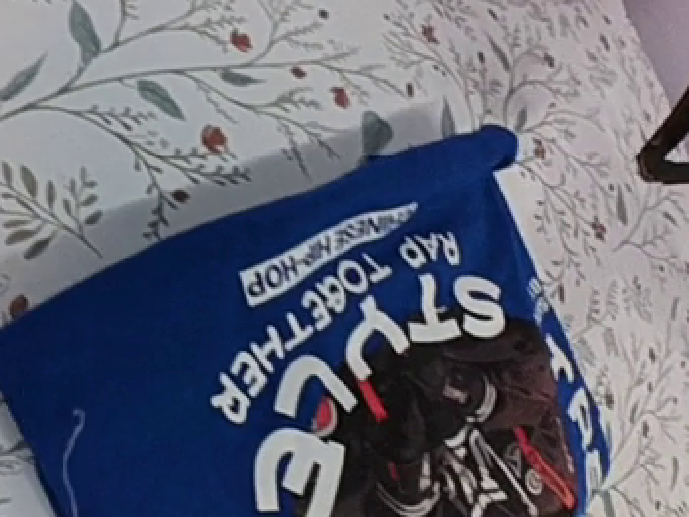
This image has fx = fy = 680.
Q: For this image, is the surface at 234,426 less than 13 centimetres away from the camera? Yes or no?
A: no
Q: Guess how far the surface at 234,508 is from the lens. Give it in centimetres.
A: roughly 19.5 centimetres
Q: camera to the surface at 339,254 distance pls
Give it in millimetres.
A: roughly 251 millimetres
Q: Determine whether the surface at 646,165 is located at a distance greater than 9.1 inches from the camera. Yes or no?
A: yes
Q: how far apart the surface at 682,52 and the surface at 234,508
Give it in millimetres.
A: roughly 683 millimetres
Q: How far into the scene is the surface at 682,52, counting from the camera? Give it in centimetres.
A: roughly 65.8 centimetres
